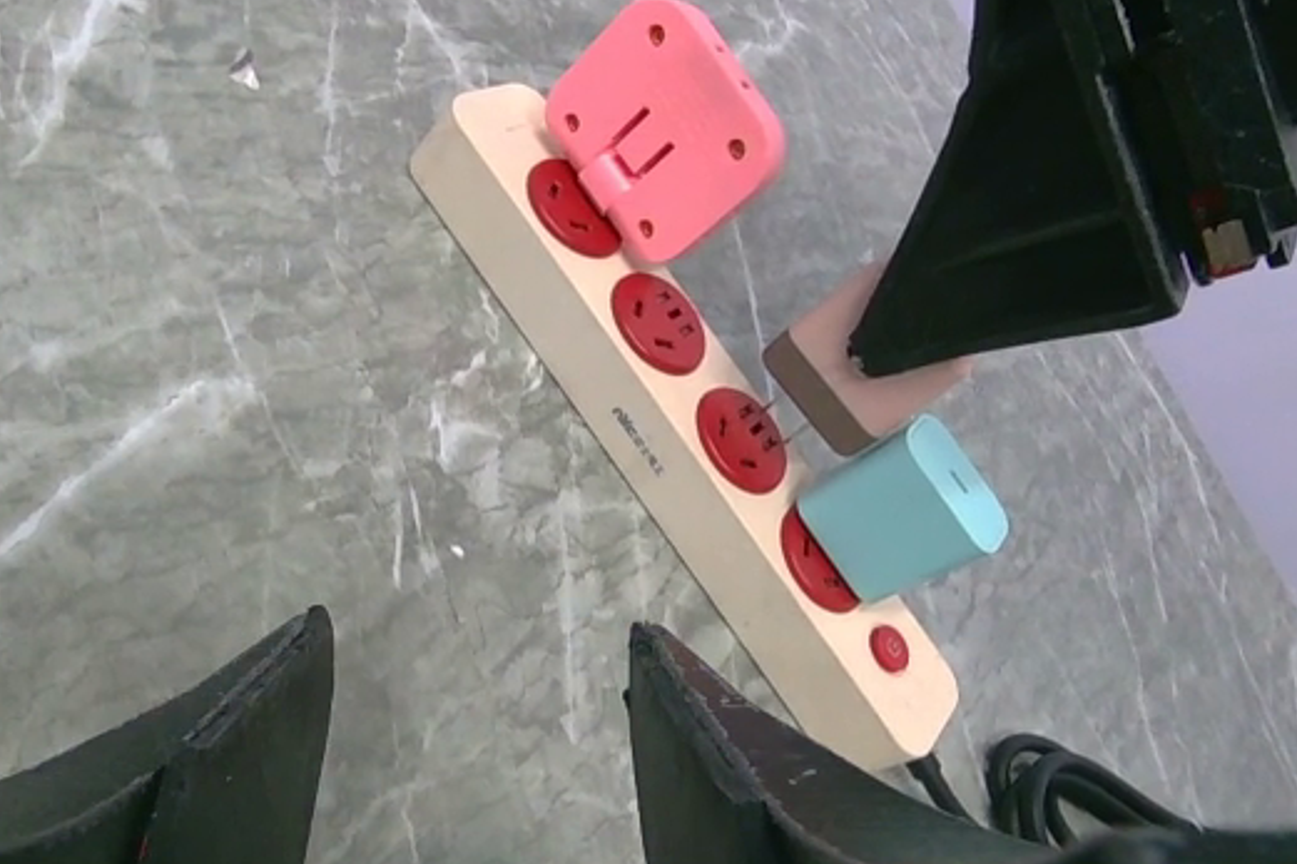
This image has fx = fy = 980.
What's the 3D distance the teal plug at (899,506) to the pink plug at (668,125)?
roughly 12.9 centimetres
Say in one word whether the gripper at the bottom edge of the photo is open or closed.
Open
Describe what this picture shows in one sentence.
A beige power strip with red sockets lies on a grey marbled surface with pink and teal plugs in it, while a black gripper holds another plug near one of the sockets and two dark jaws show at the bottom edge.
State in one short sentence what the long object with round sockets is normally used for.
It is used to power several electrical devices from one outlet.
